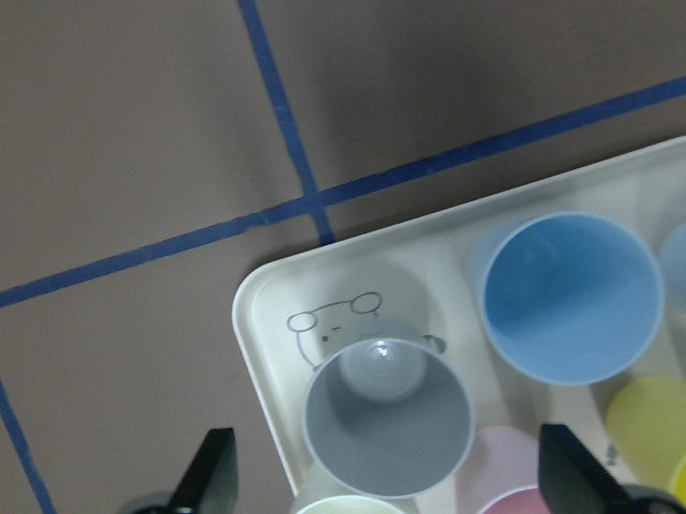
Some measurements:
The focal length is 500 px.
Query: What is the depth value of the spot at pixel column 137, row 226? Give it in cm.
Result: 27.5 centimetres
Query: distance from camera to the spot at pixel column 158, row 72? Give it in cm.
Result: 26.5 centimetres
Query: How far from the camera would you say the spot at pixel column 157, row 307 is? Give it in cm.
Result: 28.0 centimetres
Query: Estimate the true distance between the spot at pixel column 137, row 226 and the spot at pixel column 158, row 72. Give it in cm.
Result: 8.4 centimetres
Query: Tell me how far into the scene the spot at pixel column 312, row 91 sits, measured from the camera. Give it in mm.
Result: 263 millimetres
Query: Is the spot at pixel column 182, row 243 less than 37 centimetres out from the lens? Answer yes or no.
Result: yes
